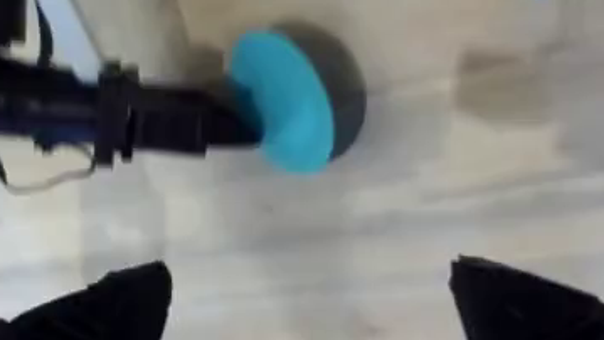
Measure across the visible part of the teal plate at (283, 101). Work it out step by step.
Physical size ≈ 11.4 cm
Opposite edges: (250, 32), (319, 169)
Size in the image = √((319 - 250)² + (169 - 32)²) = 153 px
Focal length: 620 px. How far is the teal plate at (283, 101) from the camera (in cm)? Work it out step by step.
Distance from the camera = focal length × physical size / size in the image = 620 × 11.4 / 153 = 46.2 cm
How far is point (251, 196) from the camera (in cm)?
53.8
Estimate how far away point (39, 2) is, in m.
0.41
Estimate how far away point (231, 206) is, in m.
0.55
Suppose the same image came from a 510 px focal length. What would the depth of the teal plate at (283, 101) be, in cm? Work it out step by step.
Distance from the camera = focal length × physical size / size in the image = 510 × 11.4 / 153 = 38.0 cm
